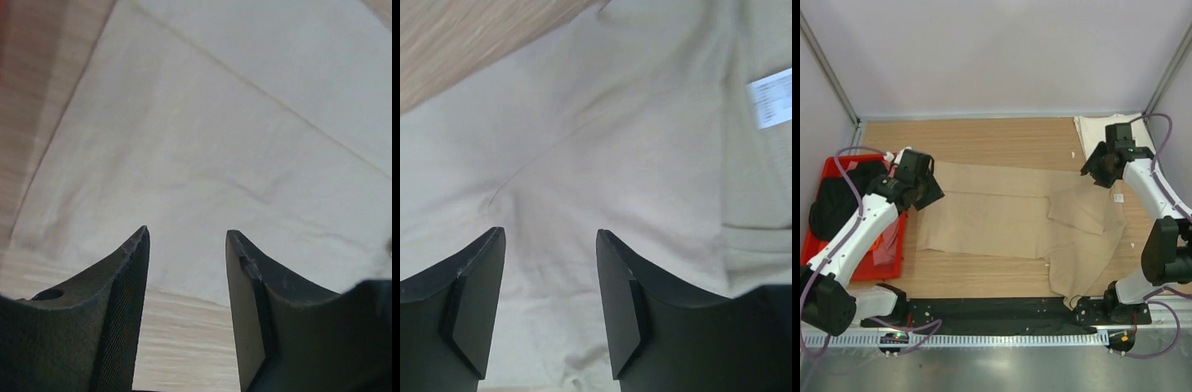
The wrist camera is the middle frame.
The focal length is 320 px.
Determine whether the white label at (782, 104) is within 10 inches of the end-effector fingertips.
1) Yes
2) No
1
